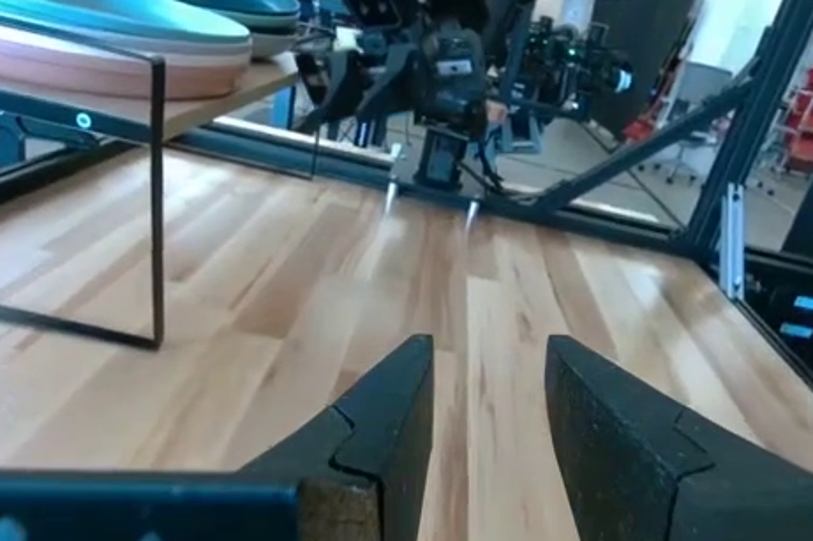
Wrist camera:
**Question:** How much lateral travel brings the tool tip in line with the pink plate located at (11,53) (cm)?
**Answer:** Around 23 centimeters left.

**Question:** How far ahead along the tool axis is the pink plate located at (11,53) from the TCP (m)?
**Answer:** About 0.20 meters, forward only.

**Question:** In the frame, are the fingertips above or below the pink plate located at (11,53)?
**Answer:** In the frame, the fingertips are below the pink plate located at (11,53).

